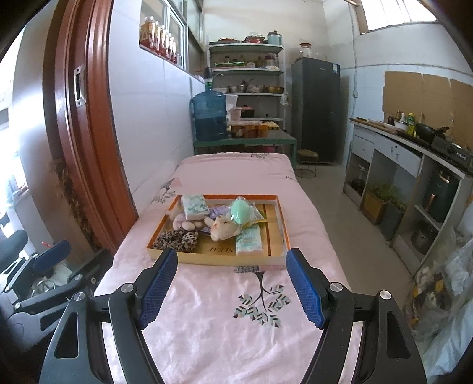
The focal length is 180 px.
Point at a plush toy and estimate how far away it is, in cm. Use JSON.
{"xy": [224, 228], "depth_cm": 37.1}
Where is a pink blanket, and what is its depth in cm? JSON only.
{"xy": [199, 339], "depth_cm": 21.7}
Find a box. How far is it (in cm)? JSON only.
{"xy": [206, 247], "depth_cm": 39.4}
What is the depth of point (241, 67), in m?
1.883
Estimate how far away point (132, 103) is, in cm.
45.3
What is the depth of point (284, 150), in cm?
248.1
